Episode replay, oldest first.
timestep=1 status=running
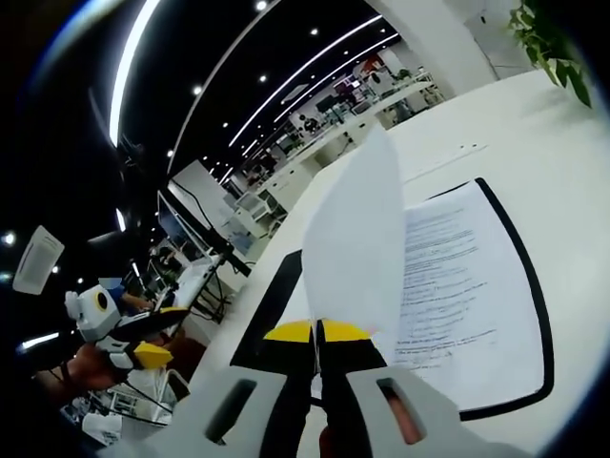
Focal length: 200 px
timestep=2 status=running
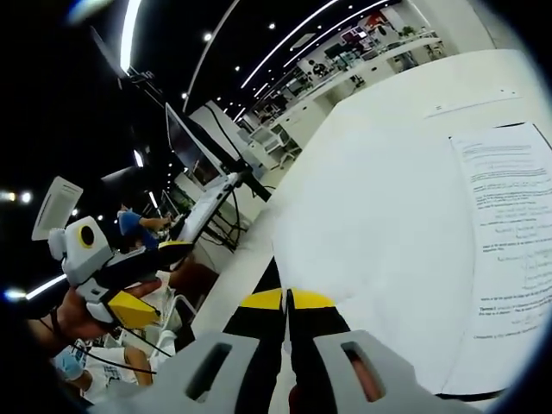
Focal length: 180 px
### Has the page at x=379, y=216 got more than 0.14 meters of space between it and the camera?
Yes

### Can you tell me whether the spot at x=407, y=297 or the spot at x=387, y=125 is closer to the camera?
spot at x=407, y=297

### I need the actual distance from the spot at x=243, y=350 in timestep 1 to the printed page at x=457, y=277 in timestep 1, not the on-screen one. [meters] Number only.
0.38

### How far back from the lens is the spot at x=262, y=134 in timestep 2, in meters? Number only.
3.02

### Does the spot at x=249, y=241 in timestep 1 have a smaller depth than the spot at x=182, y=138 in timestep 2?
No

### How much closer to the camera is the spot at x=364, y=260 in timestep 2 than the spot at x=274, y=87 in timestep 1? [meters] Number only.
3.84

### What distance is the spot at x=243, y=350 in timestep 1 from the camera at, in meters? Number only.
0.34

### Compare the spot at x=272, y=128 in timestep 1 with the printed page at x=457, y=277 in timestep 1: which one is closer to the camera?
printed page at x=457, y=277 in timestep 1

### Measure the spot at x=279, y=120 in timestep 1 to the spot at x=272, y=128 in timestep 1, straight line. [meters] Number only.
0.33

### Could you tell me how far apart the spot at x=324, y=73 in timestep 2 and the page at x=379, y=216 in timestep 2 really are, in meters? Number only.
5.62

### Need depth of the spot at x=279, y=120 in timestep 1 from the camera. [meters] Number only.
5.30

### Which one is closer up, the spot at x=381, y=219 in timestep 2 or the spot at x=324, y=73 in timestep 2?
spot at x=381, y=219 in timestep 2

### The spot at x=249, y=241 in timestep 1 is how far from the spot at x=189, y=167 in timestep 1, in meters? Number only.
2.54

